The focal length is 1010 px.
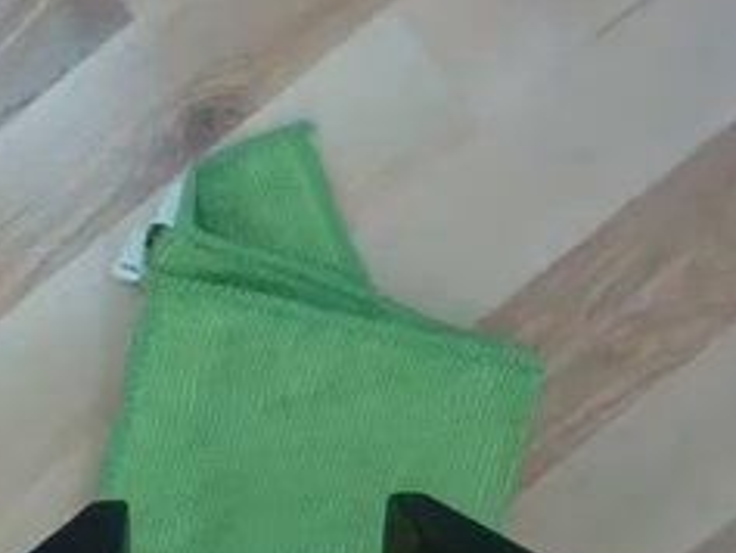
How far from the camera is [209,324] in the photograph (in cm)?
27.3

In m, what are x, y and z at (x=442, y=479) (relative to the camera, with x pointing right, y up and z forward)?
(0.019, -0.056, 0.284)

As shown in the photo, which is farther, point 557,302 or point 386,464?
point 557,302

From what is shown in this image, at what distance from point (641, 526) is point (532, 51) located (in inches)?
5.53

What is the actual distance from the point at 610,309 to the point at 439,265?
0.050m

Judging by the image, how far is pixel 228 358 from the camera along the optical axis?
0.274m

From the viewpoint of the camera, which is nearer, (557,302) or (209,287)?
(209,287)

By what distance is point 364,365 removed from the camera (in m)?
0.281

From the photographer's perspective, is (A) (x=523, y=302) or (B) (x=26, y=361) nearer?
(B) (x=26, y=361)

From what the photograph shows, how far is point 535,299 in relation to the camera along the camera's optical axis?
1.004 feet

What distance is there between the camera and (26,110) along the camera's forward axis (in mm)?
287

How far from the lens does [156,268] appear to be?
0.887 ft

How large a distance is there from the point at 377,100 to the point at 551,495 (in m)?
0.125

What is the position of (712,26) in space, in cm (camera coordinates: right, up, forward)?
(9.5, 7.0, 31.9)

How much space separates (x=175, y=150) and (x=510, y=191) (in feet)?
0.319

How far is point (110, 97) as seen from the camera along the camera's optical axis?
0.291 metres

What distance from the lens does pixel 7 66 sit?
287mm
